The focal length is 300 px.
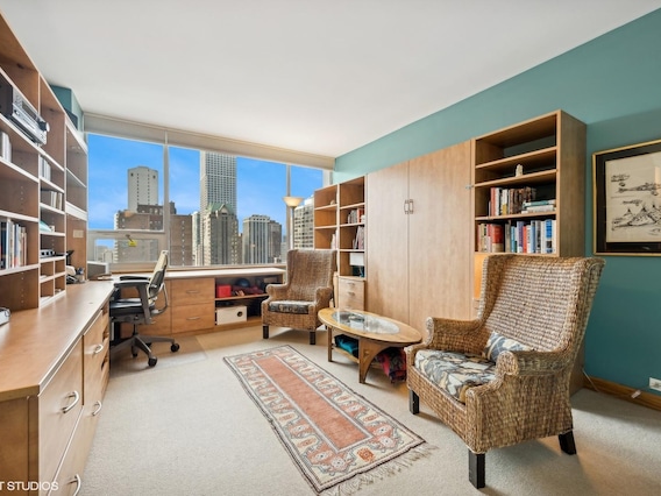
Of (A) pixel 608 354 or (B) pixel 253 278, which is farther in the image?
(B) pixel 253 278

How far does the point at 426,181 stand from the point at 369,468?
263cm

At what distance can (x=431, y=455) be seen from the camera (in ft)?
5.42

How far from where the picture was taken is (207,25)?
2274 millimetres

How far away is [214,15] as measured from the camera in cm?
218

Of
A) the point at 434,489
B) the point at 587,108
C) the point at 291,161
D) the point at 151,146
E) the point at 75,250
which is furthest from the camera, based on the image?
the point at 291,161

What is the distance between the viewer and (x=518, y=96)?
2.92m

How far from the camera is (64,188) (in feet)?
8.38

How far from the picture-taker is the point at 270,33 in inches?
92.9

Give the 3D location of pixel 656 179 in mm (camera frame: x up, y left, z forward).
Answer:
(478, -2295, 2103)

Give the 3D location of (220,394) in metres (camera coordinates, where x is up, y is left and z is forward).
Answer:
(-1.13, 0.85, 2.36)

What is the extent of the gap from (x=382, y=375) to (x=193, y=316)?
2503 mm

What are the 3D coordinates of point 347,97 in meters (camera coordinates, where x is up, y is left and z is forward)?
(1.69, -0.19, 3.41)

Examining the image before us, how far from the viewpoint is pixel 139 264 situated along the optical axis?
4.23 meters

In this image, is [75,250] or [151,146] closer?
[75,250]

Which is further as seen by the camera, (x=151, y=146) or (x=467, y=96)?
(x=151, y=146)

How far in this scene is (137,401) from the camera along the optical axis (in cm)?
225

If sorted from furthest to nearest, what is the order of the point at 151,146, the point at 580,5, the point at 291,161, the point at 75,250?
the point at 291,161 → the point at 151,146 → the point at 75,250 → the point at 580,5

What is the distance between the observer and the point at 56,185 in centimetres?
239

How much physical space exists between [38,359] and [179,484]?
35.2 inches

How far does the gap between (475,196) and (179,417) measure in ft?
9.62

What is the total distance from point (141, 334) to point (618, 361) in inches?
181

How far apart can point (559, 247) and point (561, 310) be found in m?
0.73
